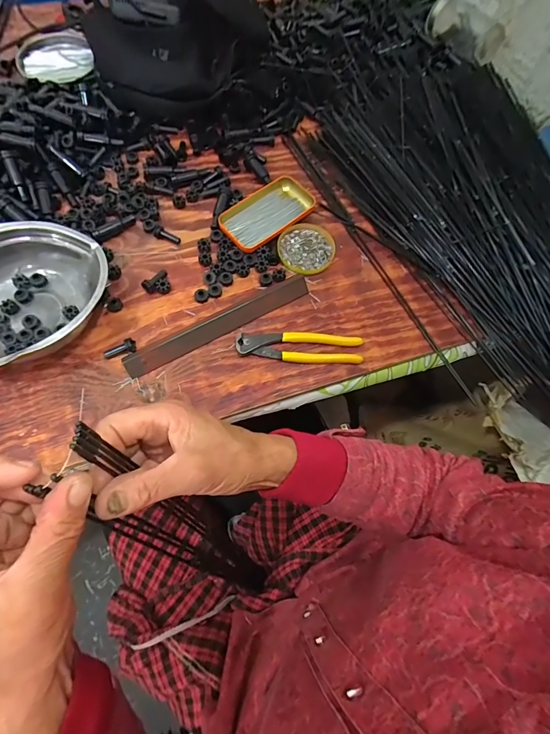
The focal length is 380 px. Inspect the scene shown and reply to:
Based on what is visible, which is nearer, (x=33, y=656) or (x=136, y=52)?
(x=33, y=656)

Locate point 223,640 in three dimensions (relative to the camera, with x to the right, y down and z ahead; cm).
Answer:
(-6.5, 34.1, 47.3)

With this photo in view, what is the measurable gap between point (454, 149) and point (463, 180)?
4.9 centimetres

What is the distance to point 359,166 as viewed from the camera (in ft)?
2.006

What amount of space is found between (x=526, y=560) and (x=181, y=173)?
2.090 feet

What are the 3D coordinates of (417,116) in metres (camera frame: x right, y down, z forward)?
(0.225, -0.396, 0.596)

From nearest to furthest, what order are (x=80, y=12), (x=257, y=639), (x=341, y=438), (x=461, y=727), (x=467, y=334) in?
(x=461, y=727)
(x=341, y=438)
(x=257, y=639)
(x=467, y=334)
(x=80, y=12)

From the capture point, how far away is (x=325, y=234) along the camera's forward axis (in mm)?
574

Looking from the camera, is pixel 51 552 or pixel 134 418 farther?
pixel 134 418

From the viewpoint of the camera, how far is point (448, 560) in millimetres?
257

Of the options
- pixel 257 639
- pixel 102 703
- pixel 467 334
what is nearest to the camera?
pixel 102 703

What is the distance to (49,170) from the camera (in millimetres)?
569

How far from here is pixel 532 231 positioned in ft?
1.837

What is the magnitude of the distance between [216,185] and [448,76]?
0.434m

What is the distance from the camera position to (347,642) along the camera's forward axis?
27.2 centimetres

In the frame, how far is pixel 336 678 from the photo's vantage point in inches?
9.88

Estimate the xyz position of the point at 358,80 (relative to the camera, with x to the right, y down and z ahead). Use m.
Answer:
(0.145, -0.495, 0.653)

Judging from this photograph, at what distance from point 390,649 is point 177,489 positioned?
166 mm

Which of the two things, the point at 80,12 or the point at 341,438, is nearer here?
the point at 341,438

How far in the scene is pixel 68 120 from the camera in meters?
0.589

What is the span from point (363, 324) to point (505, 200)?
293 mm

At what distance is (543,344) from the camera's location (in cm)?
52.6

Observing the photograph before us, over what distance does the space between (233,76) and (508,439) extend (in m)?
0.740
